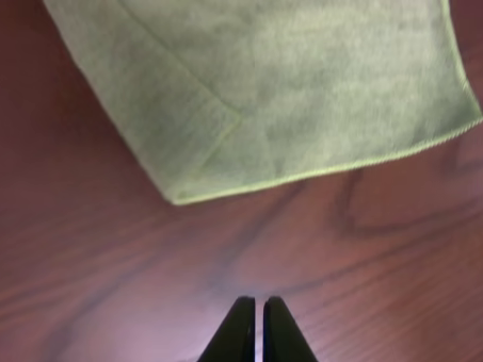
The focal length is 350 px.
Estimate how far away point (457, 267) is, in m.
0.260
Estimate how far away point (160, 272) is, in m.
0.217
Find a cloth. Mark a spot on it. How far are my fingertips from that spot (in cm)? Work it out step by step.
Where the fingertips would meet: at (254, 314), depth ≈ 9.5 cm
Cloth: at (262, 94), depth ≈ 23.2 cm
Forward = object depth − fingertip depth = 23.2 − 9.5 = 13.7 cm
Right of the fingertips ≈ 0.4 cm
Down from the fingertips ≈ -9.9 cm
Distance = √(forward² + right² + down²) = √(13.7² + 0.4² + (-9.9)²) = 16.9 cm
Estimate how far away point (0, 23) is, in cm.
20.1
